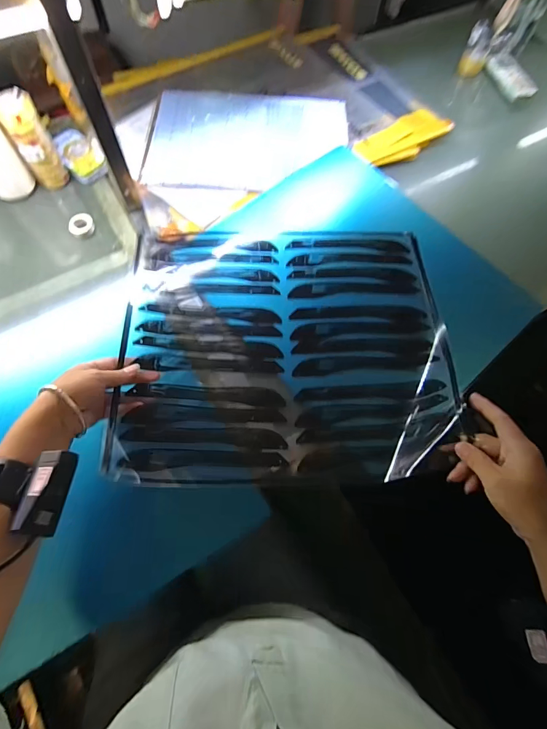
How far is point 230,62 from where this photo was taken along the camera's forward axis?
30.47 inches

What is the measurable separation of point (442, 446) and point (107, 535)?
432 millimetres

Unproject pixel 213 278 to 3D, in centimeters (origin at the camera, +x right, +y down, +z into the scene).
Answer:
(-9.5, -13.6, 56.9)

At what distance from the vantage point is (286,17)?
1321 mm

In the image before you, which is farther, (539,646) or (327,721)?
(539,646)

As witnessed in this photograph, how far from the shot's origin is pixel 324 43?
31.64 inches

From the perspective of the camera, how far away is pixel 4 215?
634mm

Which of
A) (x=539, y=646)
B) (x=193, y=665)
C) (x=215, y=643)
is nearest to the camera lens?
(x=193, y=665)

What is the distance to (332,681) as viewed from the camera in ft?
0.816

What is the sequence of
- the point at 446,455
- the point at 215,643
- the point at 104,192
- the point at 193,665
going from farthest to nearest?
the point at 104,192 → the point at 446,455 → the point at 215,643 → the point at 193,665

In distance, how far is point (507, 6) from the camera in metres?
0.748

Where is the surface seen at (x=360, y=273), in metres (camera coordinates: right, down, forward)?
(0.140, -0.146, 0.579)

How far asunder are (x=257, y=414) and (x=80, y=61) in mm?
475

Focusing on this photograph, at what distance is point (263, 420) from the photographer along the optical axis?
48.9 cm

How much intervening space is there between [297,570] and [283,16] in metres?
1.765

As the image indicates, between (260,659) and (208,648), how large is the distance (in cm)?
4.3

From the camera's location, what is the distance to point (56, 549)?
430 millimetres

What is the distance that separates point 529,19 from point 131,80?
852 millimetres

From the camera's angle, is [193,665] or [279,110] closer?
[193,665]

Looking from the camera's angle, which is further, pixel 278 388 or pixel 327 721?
pixel 278 388

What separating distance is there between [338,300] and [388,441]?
22.4 centimetres

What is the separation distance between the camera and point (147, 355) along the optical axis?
0.487 m

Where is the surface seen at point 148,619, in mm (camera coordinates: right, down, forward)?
(-159, 324, 456)
